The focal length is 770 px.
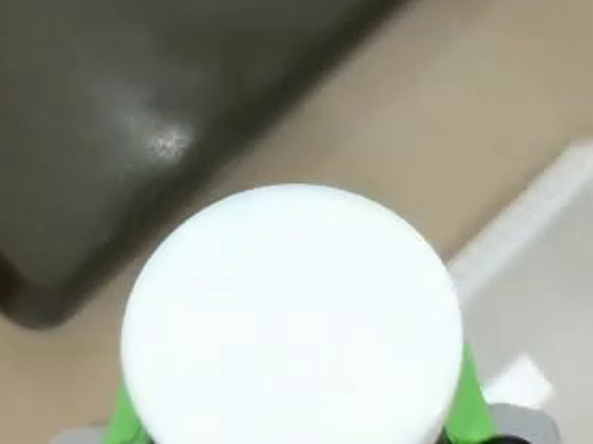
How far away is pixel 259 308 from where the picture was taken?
0.367 ft

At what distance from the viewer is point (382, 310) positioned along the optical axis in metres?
0.111

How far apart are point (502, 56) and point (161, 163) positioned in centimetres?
21.9

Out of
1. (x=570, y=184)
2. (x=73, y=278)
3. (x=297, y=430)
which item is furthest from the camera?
(x=73, y=278)

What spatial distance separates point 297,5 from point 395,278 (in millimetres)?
359

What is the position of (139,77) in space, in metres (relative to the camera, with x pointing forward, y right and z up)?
(0.442, -0.092, 0.084)

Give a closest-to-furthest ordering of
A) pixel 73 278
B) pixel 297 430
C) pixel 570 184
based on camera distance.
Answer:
pixel 297 430 < pixel 570 184 < pixel 73 278

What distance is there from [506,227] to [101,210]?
0.239 metres

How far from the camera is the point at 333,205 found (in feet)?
0.391

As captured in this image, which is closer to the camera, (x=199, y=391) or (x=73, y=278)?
(x=199, y=391)

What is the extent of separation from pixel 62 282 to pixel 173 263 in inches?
13.95

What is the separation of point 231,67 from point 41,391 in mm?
234

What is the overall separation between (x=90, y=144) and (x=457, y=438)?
1.219 feet

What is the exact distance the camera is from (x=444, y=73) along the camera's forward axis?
1.519ft

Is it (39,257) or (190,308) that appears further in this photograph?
(39,257)

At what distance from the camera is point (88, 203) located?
1.470ft

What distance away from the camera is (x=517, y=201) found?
475mm

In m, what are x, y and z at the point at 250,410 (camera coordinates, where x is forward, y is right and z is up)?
(0.105, -0.006, -0.026)

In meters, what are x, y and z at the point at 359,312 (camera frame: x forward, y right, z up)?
(0.111, 0.009, -0.013)

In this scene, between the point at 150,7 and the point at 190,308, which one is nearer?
the point at 190,308

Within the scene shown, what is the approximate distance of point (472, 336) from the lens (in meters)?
0.485

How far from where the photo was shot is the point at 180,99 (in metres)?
0.446

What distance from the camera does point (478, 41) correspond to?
1.517 feet
